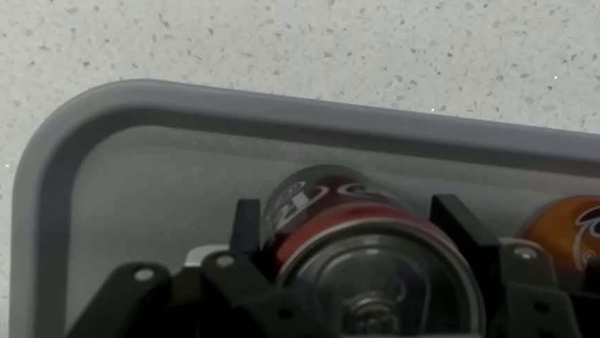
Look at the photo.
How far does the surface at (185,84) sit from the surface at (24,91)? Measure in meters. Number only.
0.073
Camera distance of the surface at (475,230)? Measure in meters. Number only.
0.146
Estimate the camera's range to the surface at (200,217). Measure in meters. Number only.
0.235
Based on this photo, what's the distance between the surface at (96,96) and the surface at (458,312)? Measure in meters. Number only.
0.167
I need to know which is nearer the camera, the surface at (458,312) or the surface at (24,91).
surface at (458,312)
